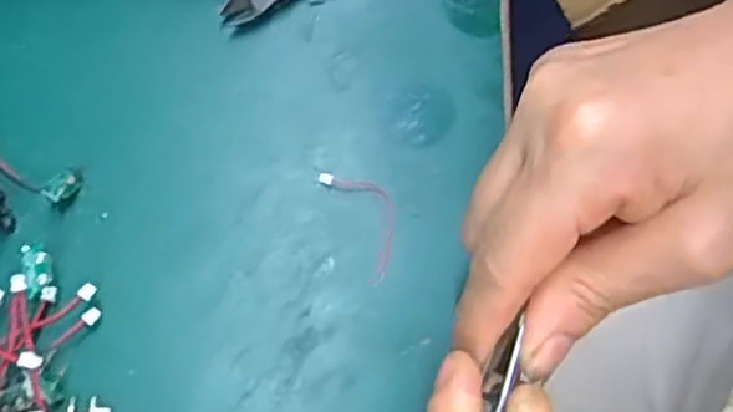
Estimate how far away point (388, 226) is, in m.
0.294
